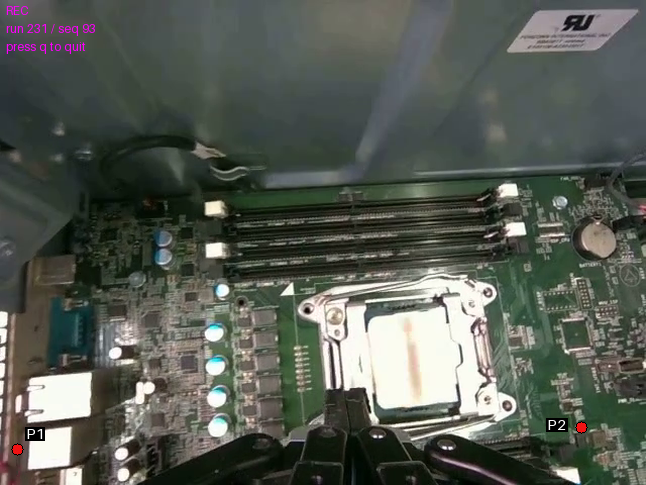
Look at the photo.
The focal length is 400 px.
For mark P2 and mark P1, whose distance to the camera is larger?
mark P2
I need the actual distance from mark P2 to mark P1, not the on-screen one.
around 25 centimeters
